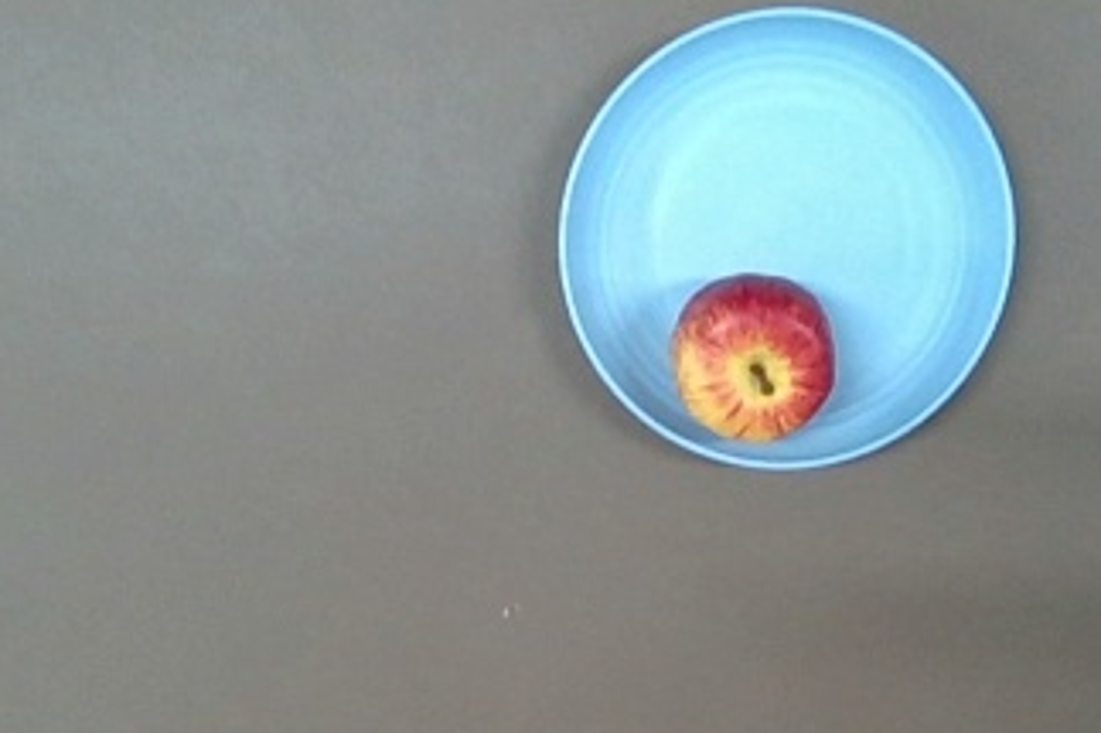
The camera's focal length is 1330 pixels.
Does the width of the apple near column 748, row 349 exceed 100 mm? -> No.
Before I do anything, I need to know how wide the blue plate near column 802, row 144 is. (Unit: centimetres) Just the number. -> 19.9
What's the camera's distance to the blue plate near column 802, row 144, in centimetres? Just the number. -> 58.8
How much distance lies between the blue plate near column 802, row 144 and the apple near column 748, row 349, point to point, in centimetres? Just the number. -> 10.7
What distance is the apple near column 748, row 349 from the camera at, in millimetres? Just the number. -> 548
